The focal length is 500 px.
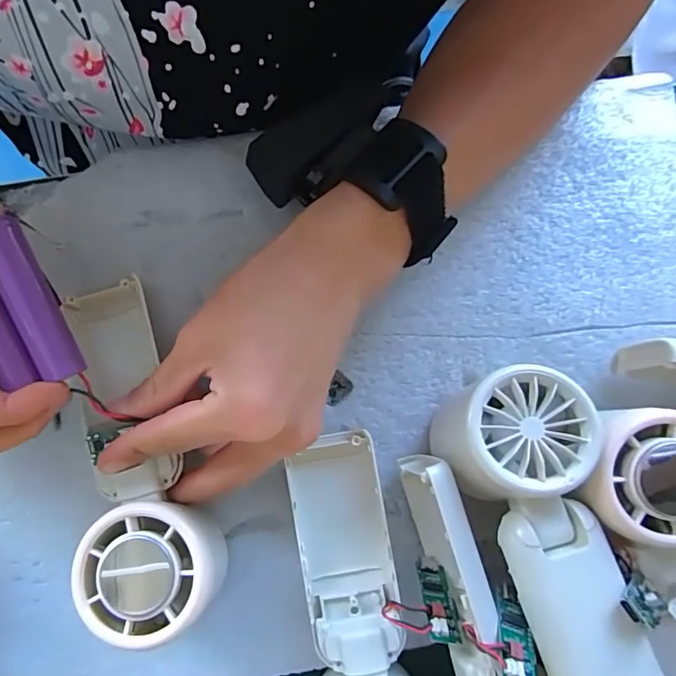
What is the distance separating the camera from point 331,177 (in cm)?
23.8

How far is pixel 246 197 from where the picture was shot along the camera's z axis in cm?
26.9

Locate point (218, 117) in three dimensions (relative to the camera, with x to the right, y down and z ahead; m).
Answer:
(-0.062, -0.109, 0.255)

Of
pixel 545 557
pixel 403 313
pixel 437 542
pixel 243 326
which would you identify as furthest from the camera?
pixel 403 313

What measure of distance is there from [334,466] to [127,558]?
0.110 meters

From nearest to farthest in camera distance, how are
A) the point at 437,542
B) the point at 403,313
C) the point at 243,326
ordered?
the point at 243,326 → the point at 437,542 → the point at 403,313

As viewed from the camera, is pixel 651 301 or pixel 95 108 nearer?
pixel 95 108

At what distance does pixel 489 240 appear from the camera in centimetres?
28.7

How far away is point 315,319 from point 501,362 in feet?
0.393

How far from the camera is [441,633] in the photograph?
0.705 feet

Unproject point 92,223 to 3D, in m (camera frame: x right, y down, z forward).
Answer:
(-0.131, -0.060, 0.253)

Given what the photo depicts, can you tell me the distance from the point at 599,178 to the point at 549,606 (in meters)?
0.221

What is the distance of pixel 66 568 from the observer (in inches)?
8.79

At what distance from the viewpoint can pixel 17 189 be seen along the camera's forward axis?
25.5 cm

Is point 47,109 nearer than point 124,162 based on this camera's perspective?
Yes

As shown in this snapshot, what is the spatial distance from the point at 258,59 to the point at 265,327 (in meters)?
0.133

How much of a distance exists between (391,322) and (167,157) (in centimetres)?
14.9

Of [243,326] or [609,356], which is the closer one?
[243,326]

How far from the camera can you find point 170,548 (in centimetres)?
18.5

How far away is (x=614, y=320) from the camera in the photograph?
0.285 meters

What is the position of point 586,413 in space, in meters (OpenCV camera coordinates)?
(0.099, 0.033, 0.219)

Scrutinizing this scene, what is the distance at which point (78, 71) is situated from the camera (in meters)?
0.217

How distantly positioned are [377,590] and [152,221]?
0.219 m
